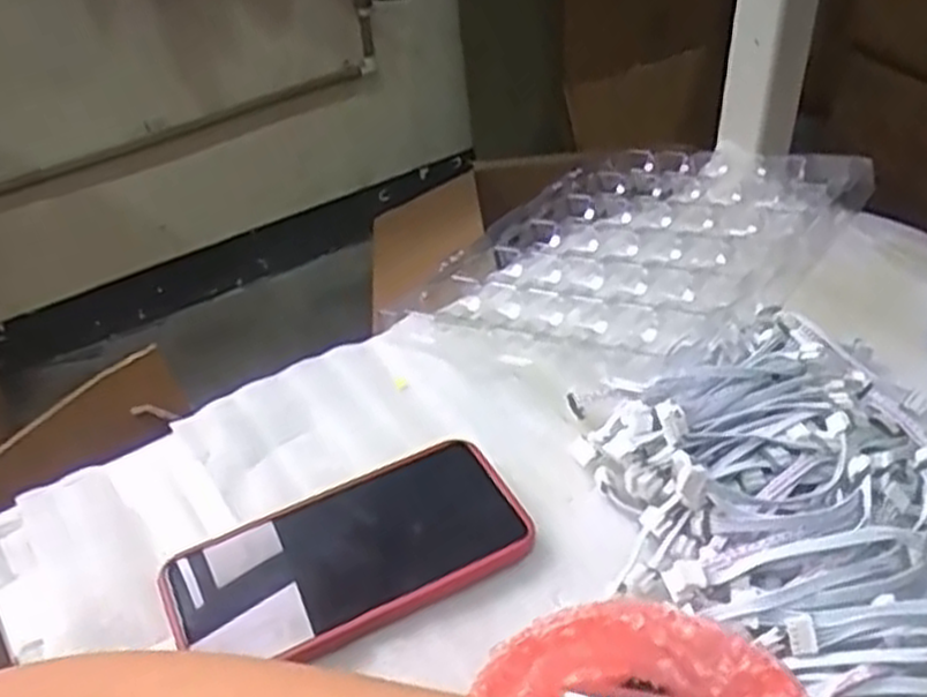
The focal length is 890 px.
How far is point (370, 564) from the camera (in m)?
0.412
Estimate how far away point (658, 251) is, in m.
0.572
